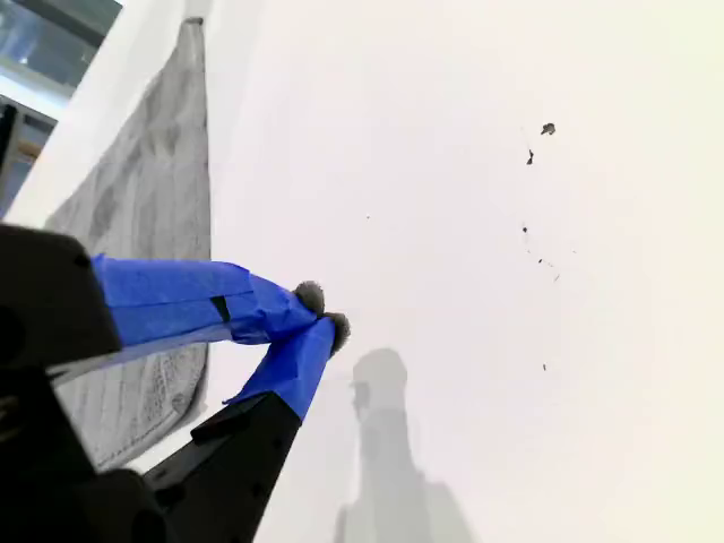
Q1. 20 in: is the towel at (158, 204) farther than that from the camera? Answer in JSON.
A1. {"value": false}

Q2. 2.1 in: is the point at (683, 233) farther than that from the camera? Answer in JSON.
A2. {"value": true}

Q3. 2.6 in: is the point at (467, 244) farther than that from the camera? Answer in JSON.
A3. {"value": true}

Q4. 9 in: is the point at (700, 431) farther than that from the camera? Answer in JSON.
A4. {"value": false}

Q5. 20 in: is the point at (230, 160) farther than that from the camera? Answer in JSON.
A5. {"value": false}

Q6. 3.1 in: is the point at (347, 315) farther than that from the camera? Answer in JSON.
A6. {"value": true}

